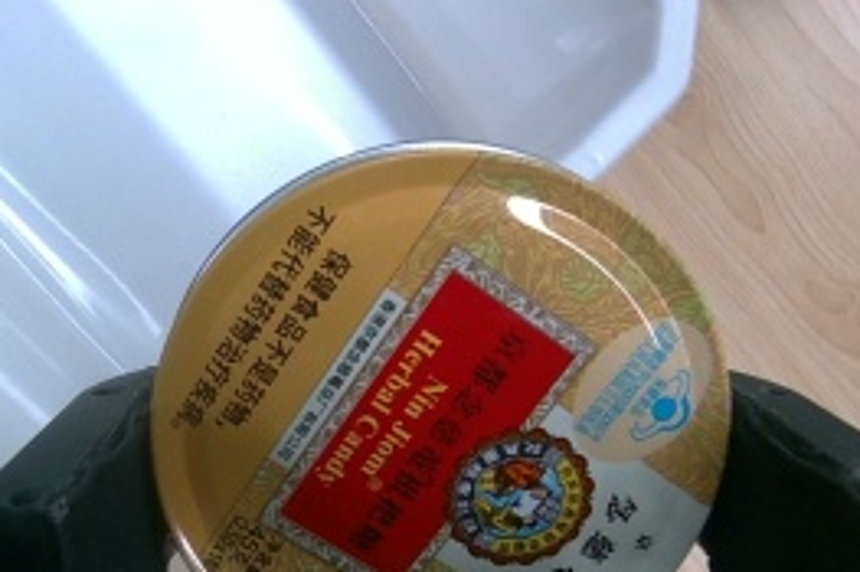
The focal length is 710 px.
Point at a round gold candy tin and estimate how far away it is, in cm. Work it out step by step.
Pixel: (443, 410)
Endpoints: (155, 418), (727, 418)
Size in the image = 727 - 155 = 572 px
Real size ≈ 6.6 cm
Depth = focal length * real size / size in the image = 710 * 6.6 / 572 = 8.2 cm
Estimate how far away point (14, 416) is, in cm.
25.2
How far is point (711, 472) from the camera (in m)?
0.084
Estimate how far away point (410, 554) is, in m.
0.084
